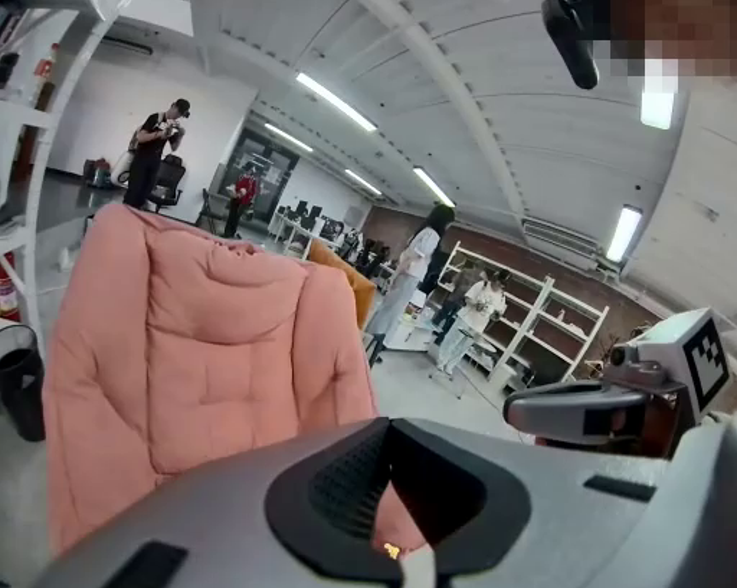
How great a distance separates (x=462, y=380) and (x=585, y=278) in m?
2.983

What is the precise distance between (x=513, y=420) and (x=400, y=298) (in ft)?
6.245

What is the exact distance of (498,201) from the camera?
342.8cm

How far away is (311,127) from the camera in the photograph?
4.119 metres

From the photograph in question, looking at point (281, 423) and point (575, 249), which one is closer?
point (281, 423)

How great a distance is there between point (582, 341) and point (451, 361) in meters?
2.293

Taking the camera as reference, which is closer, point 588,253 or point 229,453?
point 229,453

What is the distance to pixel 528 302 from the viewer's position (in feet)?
10.606

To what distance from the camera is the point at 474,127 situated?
75.54 inches

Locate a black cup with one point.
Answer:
(17, 375)

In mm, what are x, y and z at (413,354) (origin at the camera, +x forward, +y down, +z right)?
(2959, 861, 641)

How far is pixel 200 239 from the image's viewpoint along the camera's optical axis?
40.3 centimetres

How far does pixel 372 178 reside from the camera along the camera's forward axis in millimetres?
4988

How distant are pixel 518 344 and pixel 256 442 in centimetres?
387.4

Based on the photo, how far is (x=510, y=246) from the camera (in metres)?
3.929

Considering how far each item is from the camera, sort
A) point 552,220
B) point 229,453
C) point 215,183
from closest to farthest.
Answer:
1. point 229,453
2. point 552,220
3. point 215,183

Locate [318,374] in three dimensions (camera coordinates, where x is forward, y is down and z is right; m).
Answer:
(0.522, 0.202, -0.128)

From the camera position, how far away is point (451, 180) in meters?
3.781
